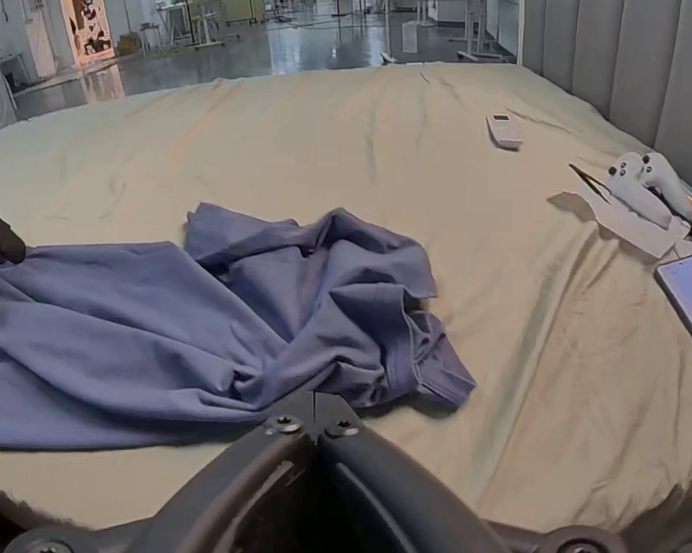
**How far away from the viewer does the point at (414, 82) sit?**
86.5 centimeters

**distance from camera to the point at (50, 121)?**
95.3 centimeters

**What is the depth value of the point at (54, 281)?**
36.3 centimeters

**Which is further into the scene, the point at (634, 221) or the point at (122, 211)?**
The point at (122, 211)

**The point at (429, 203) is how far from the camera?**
45.6 centimeters

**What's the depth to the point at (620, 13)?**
50.5 centimeters

